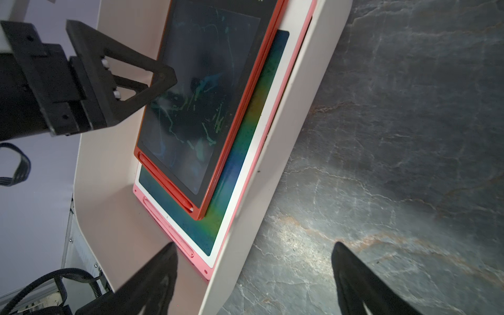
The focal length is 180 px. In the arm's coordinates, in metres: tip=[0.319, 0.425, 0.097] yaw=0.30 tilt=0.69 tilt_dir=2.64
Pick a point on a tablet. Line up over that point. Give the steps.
Tablet: pixel (198, 237)
Going straight down, the gripper lands at: (298, 211)
Error right in the picture ≈ -0.112 m
Error up in the picture ≈ -0.042 m
Picture right, in the arm's axes = (cos(yaw), sin(yaw)) = (cos(0.30), sin(0.30)) = (0.955, 0.296)
Picture up, in the arm's axes = (-sin(yaw), cos(yaw)) = (-0.296, 0.955)
Move = error right × picture right + error up × picture up = -0.112 × (0.955, 0.296) + (-0.042) × (-0.296, 0.955) = (-0.095, -0.073) m
Target = tip + move = (0.319, 0.425) + (-0.095, -0.073) = (0.224, 0.352) m
Length of the move = √((-0.095)² + (-0.073)²) = 0.120 m
Lined up before moving (within 0.02 m)? 0.120 ≥ 0.02, so no
